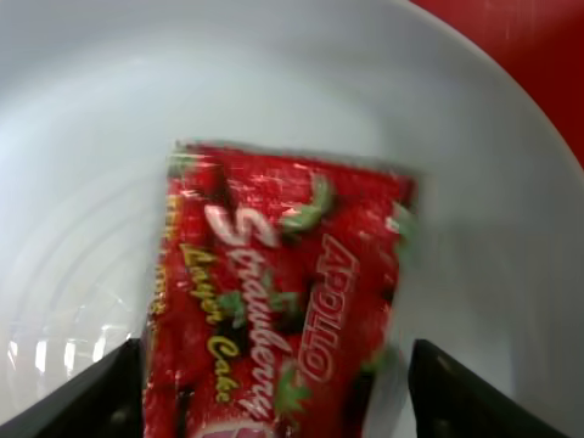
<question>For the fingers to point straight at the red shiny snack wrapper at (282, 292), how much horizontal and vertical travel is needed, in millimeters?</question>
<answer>right by 1 mm, up by 16 mm</answer>
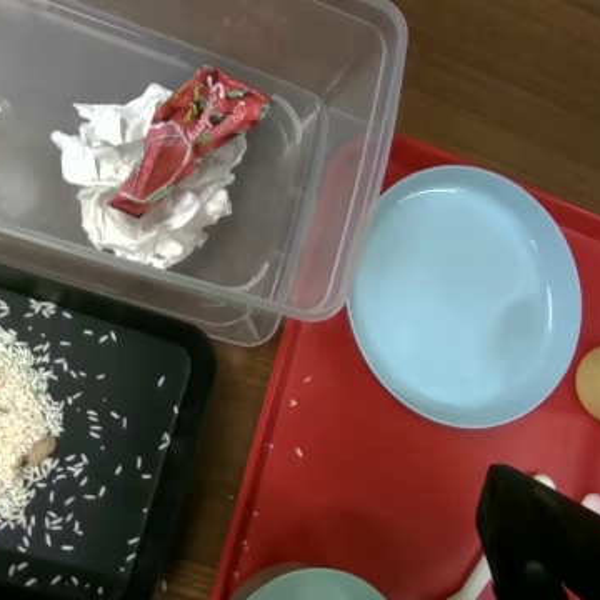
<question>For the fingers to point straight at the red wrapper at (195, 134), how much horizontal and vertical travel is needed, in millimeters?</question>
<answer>left by 16 mm, up by 18 mm</answer>
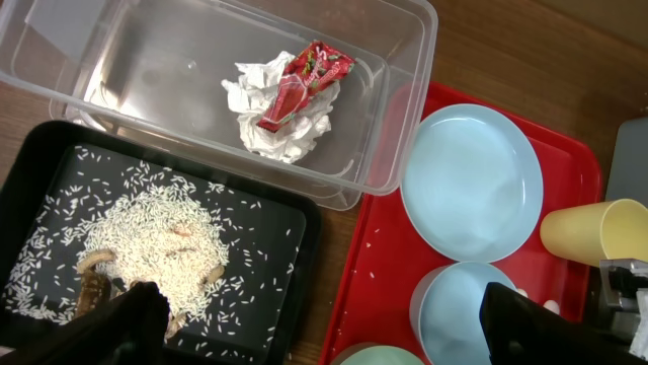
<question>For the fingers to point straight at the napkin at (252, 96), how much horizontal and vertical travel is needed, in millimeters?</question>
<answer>left by 69 mm, up by 8 mm</answer>
